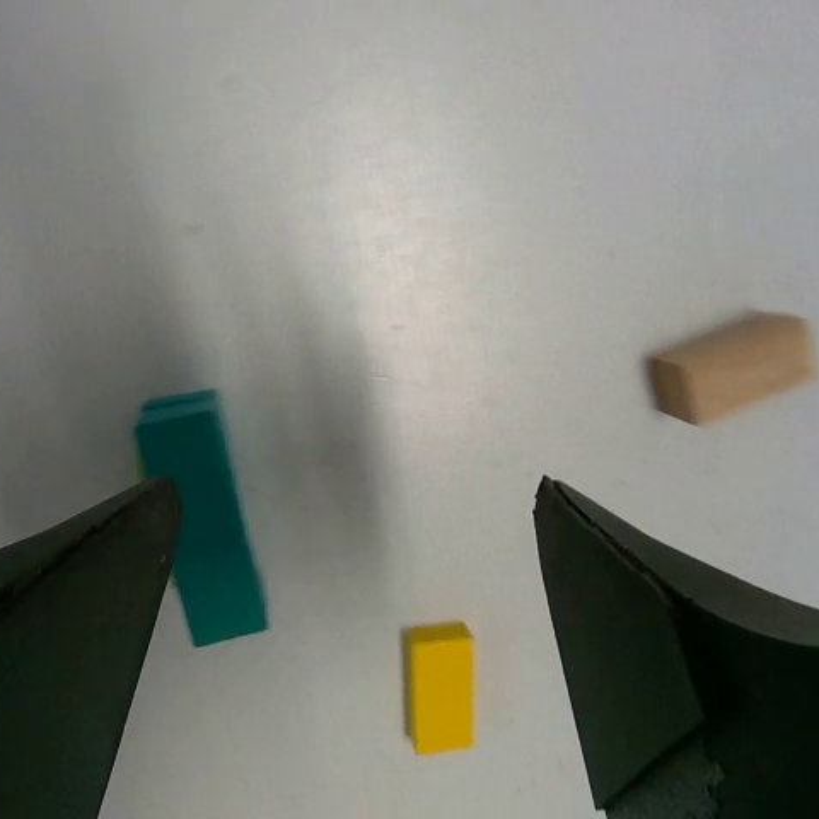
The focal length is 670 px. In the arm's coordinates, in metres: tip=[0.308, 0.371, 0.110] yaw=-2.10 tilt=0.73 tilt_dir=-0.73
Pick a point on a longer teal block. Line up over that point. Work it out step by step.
Longer teal block: at (181, 427)
Where the gripper would land: (320, 420)
Gap right in the picture ≈ -0.044 m
Gap up in the picture ≈ 0.004 m
Picture right, in the arm's axes = (cos(yaw), sin(yaw)) = (cos(-2.10), sin(-2.10)) = (-0.505, -0.863)
Picture up, in the arm's axes = (-sin(yaw), cos(yaw)) = (0.863, -0.505)
Move = gap right × picture right + gap up × picture up = -0.044 × (-0.505, -0.863) + 0.004 × (0.863, -0.505) = (0.026, 0.036) m
Goal = tip + move = (0.308, 0.371) + (0.026, 0.036) = (0.334, 0.407) m
Distance to move = √(0.026² + 0.036²) = 0.044 m
Lined up before the move (within 0.02 m)? 0.044 ≥ 0.02, so no
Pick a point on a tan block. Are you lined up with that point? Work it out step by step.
Tan block: at (756, 357)
Where the gripper would land: (320, 420)
Gap right in the picture ≈ 0.154 m
Gap up in the picture ≈ 0.024 m
Picture right, in the arm's axes = (cos(yaw), sin(yaw)) = (cos(-2.10), sin(-2.10)) = (-0.505, -0.863)
Picture up, in the arm's axes = (-sin(yaw), cos(yaw)) = (0.863, -0.505)
Move = gap right × picture right + gap up × picture up = 0.154 × (-0.505, -0.863) + 0.024 × (0.863, -0.505) = (-0.057, -0.145) m
Goal = tip + move = (0.308, 0.371) + (-0.057, -0.145) = (0.251, 0.226) m
Distance to move = √((-0.057)² + (-0.145)²) = 0.156 m
Lined up (within 0.02 m)? 0.156 ≥ 0.02, so no
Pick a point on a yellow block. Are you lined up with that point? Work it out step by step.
Yellow block: at (439, 649)
Where the gripper would land: (320, 420)
Gap right in the picture ≈ 0.044 m
Gap up in the picture ≈ -0.090 m
Picture right, in the arm's axes = (cos(yaw), sin(yaw)) = (cos(-2.10), sin(-2.10)) = (-0.505, -0.863)
Picture up, in the arm's axes = (-sin(yaw), cos(yaw)) = (0.863, -0.505)
Move = gap right × picture right + gap up × picture up = 0.044 × (-0.505, -0.863) + (-0.090) × (0.863, -0.505) = (-0.100, 0.007) m
Goal = tip + move = (0.308, 0.371) + (-0.100, 0.007) = (0.208, 0.378) m
Distance to move = √((-0.100)² + 0.007²) = 0.100 m
Lined up (within 0.02 m)? 0.100 ≥ 0.02, so no
